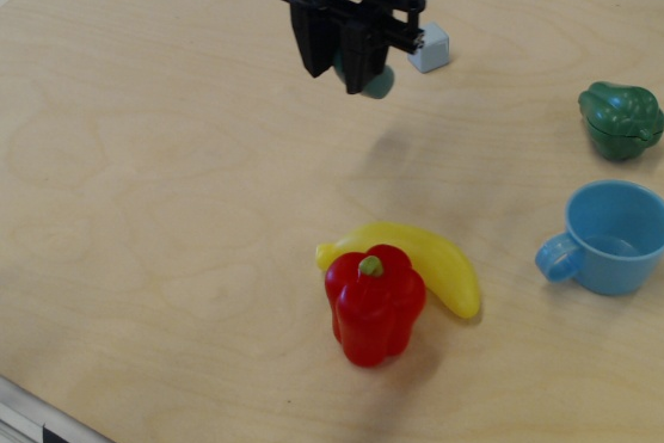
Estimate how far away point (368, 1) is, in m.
0.36
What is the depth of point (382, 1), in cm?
35.6
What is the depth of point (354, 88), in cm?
40.7
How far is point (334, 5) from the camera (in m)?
0.39
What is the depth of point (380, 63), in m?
0.41
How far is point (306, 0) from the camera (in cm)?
38.8
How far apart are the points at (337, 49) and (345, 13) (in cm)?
4.8
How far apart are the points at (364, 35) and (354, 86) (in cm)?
4.0
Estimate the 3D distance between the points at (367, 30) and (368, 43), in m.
0.009
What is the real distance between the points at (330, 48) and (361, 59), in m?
0.04
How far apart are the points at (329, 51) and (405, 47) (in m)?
0.07
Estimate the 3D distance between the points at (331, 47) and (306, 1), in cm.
4.1
